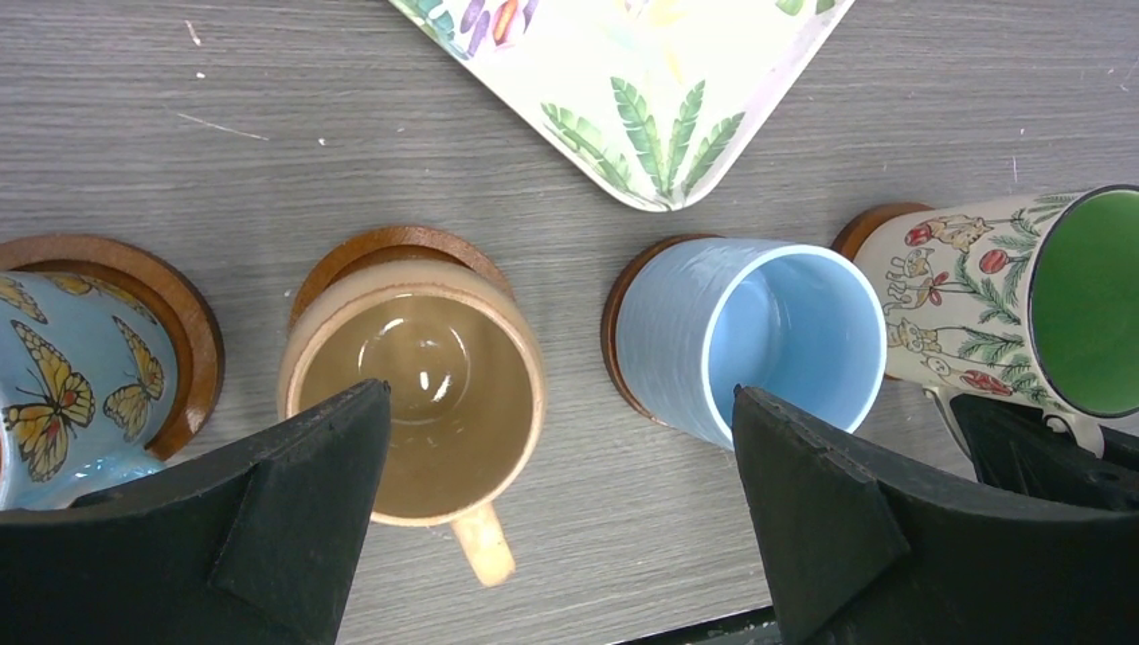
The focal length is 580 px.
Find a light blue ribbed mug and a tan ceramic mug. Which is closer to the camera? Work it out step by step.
Light blue ribbed mug: at (752, 312), depth ≈ 32.0 cm
Tan ceramic mug: at (408, 321), depth ≈ 27.5 cm
Depths: 27.5 < 32.0
Answer: tan ceramic mug
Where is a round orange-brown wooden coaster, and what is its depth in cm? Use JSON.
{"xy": [93, 255], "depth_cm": 24.1}
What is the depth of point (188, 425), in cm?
25.6
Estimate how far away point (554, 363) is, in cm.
31.1
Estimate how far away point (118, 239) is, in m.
0.25
